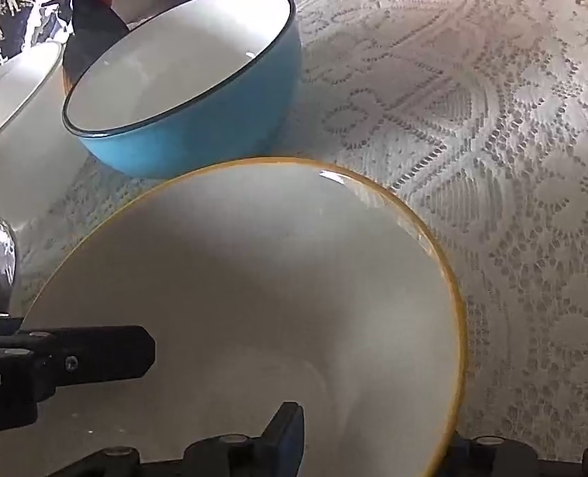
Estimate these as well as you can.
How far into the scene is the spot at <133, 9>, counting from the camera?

The camera is 159.4 centimetres from the spot at <133, 9>.

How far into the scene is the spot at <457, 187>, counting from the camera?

The camera is 24.2 centimetres from the spot at <457, 187>.

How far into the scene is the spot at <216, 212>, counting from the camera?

The camera is 16.4 centimetres from the spot at <216, 212>.

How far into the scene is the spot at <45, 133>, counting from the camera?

The camera is 31.4 centimetres from the spot at <45, 133>.

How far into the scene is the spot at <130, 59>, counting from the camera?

The camera is 31.9 centimetres from the spot at <130, 59>.

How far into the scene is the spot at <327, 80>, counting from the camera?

The camera is 33.3 centimetres from the spot at <327, 80>.

